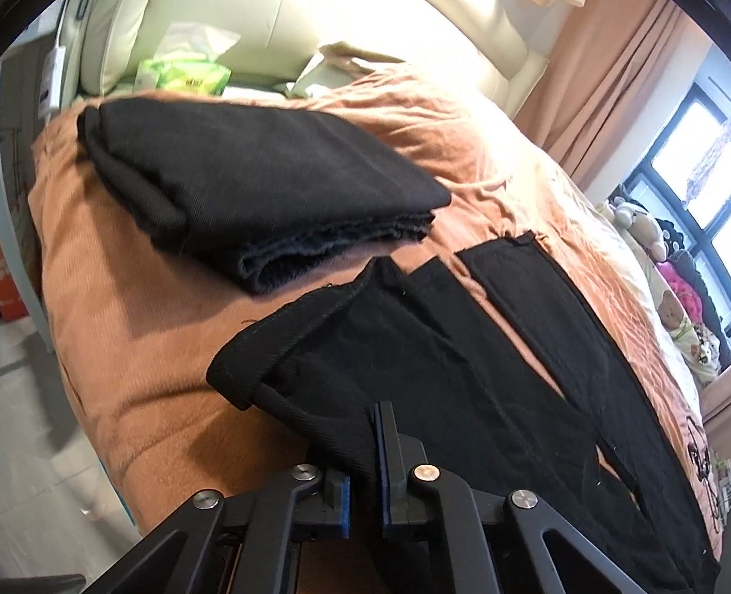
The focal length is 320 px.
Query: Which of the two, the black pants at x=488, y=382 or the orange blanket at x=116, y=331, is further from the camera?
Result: That would be the black pants.
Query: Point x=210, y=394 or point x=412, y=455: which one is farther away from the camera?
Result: I'd go with point x=210, y=394.
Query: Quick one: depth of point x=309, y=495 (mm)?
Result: I'd say 69 millimeters.
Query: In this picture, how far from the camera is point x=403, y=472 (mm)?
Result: 77 millimeters.
